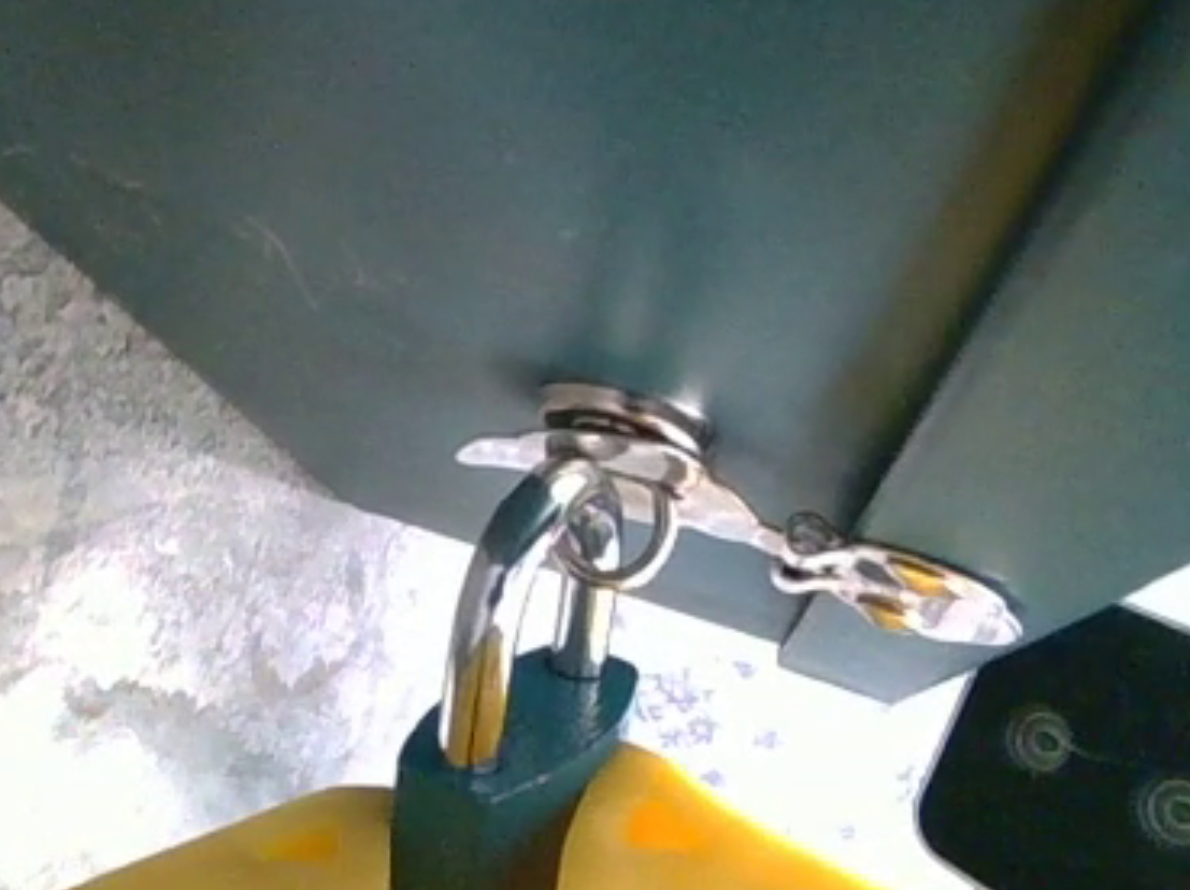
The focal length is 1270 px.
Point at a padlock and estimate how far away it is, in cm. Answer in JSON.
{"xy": [504, 759], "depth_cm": 8.3}
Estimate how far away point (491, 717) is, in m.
0.082
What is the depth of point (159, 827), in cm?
14.3
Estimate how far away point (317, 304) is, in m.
0.089
